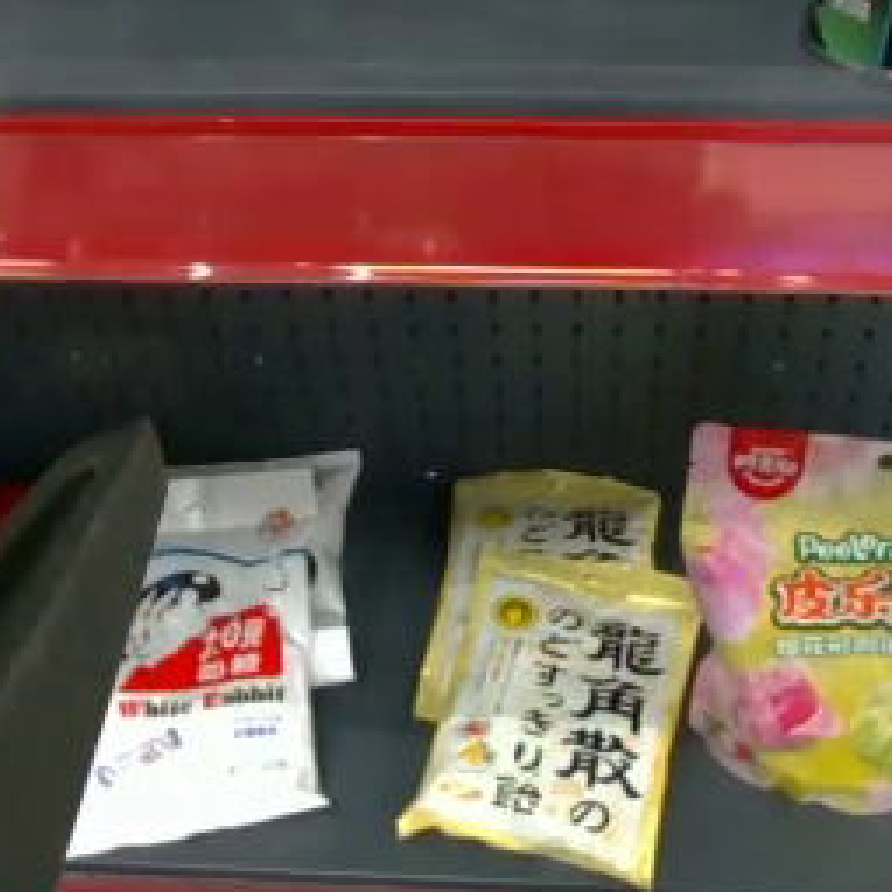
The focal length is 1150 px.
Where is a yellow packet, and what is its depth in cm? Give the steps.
Location: (568, 711)
Endpoints: (457, 681), (675, 730)
Size in pixels = √((675 − 457)² + (730 − 681)²) = 223 px
Actual size ≈ 12.2 cm
Distance = focal length × actual size ÷ size in pixels = 1150 × 12.2 ÷ 223 = 62.9 cm
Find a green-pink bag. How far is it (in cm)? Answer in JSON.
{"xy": [872, 627], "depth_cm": 54.5}
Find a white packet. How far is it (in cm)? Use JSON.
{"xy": [218, 694], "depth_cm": 62.3}
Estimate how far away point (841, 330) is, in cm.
68.4
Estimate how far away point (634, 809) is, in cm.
59.1
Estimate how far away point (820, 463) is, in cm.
52.0
